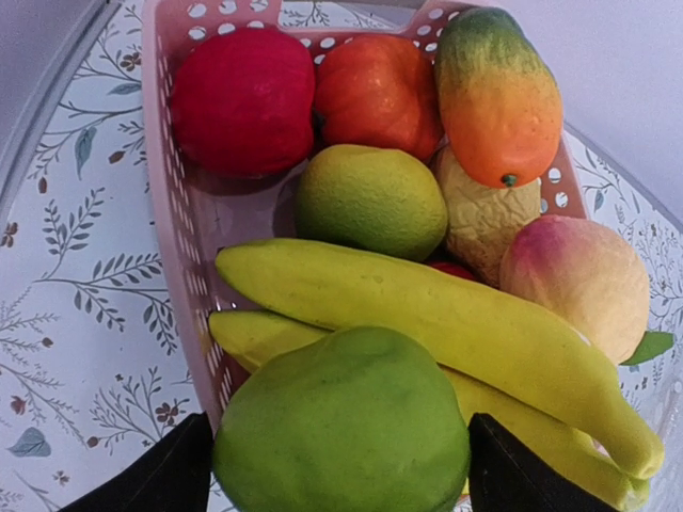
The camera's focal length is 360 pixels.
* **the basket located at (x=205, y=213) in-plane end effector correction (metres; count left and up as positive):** (0.07, 0.02)
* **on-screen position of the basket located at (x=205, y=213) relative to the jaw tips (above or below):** above
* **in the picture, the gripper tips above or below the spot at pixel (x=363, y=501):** above
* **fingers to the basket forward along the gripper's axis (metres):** 0.12
